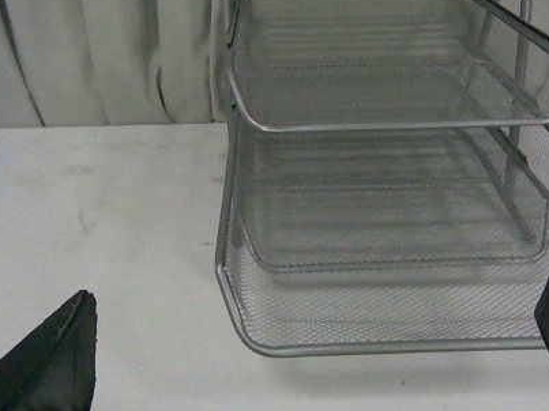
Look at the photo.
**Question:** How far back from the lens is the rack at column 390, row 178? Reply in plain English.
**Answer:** It's about 62.2 centimeters away.

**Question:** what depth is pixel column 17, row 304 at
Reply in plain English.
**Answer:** 47.3 centimeters, roughly.

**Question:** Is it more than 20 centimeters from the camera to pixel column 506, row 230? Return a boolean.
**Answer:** True

